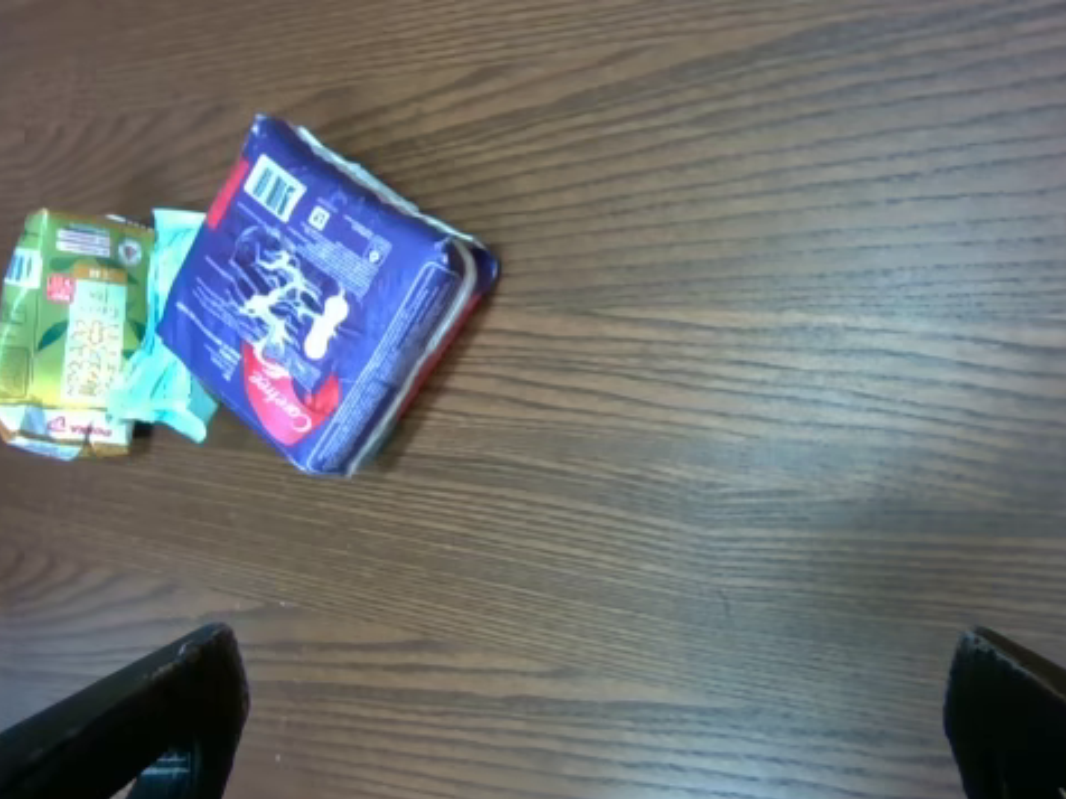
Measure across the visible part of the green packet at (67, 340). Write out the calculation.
Actual size ≈ 13.4 cm
Endpoints: (53, 454), (84, 215)
Size in the image = √((84 − 53)² + (454 − 215)²) = 241 px
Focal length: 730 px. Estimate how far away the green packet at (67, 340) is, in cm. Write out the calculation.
Depth = focal length × actual size / size in the image = 730 × 13.4 / 241 = 40.6 cm
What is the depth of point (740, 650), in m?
0.302
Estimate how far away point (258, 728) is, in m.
0.398
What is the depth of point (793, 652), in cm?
29.4
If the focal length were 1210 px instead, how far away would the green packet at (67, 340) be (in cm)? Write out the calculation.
Depth = focal length × actual size / size in the image = 1210 × 13.4 / 241 = 67.3 cm
